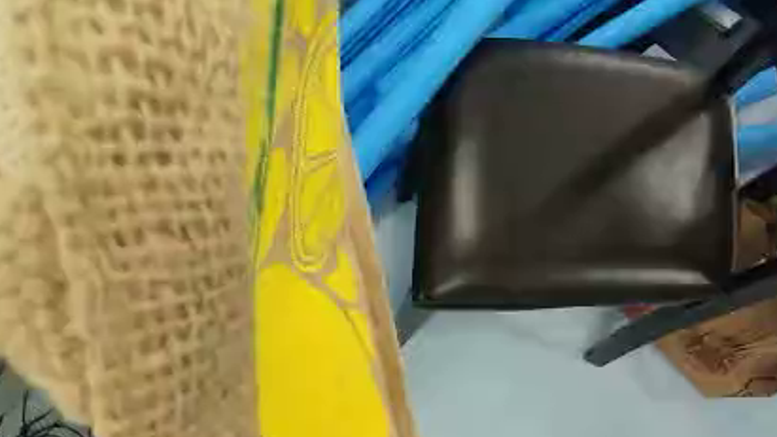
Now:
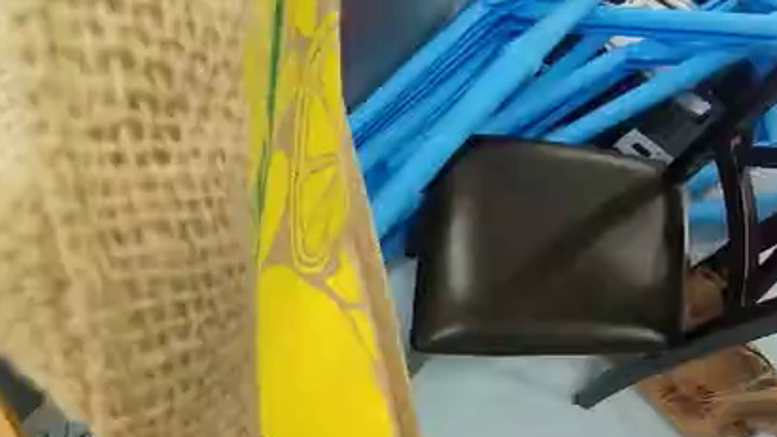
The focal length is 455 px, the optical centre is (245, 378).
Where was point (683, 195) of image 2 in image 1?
[731, 109]
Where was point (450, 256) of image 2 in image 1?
[455, 191]
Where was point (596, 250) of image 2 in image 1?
[628, 179]
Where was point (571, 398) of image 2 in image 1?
[583, 355]
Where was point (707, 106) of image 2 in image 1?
[737, 18]
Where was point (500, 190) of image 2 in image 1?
[514, 107]
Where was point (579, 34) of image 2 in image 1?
out of view
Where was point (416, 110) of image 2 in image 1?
[407, 23]
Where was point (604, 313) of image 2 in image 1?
[639, 254]
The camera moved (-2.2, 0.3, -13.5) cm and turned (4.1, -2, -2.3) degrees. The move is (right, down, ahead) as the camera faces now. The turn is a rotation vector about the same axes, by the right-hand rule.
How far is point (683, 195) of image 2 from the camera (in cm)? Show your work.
In image 1: (731, 109)
Lens distortion: too large to triangulate
Depth ≈ 75.9 cm
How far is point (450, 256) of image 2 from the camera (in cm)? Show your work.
In image 1: (455, 191)
Lens distortion: small
With the camera's turn undone = (455, 191) rotated by (-4.1, 2, 2.3) degrees = (476, 234)
Parallax in x = 476 − 450 = 26 px
Pixels from centre = 476 − 245 = 231 px
Depth = (focal length × move right − pixels from centre × move ahead) ÷ parallax = (455 × (-2.2) − 231 × (-13.5)) ÷ 26 = (-1001 − (-3118.5)) ÷ 26 = 2117.5 ÷ 26 = 81.4 cm
